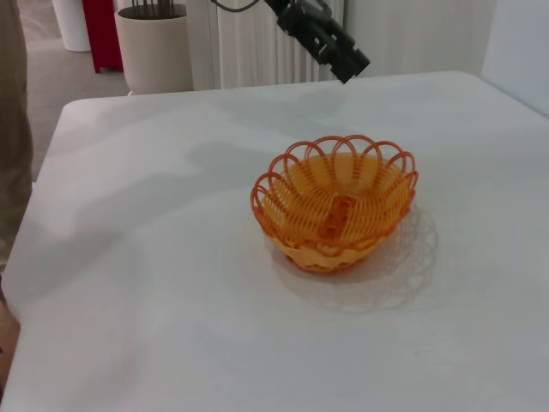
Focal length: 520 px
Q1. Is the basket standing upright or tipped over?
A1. Standing upright

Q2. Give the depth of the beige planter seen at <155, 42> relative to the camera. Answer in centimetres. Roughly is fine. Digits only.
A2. 202

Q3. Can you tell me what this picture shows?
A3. An orange woven basket with a looped rim sits on a white table, with part of a black robotic-looking device and a potted plant in the background.

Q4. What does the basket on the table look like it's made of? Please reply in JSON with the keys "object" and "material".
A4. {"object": "basket", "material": "woven plastic or wicker-like strands"}

